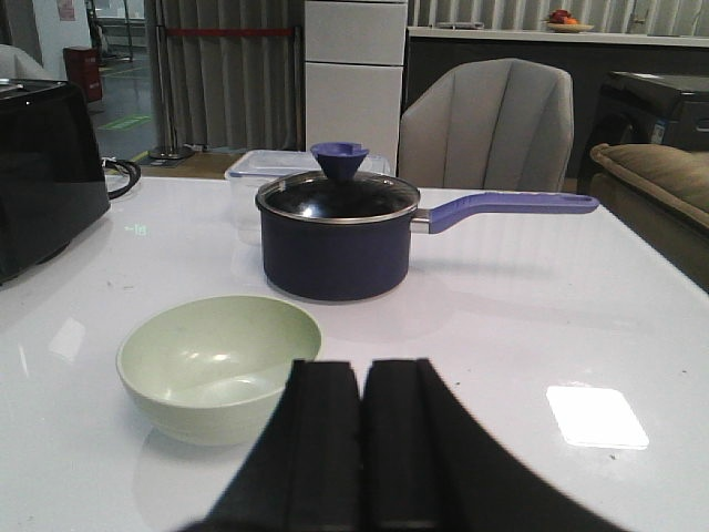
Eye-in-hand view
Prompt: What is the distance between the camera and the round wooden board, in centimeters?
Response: Not in frame.

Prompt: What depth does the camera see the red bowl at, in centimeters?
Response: Not in frame.

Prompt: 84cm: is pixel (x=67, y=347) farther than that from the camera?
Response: No.

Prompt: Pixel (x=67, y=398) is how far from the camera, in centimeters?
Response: 40.4cm.

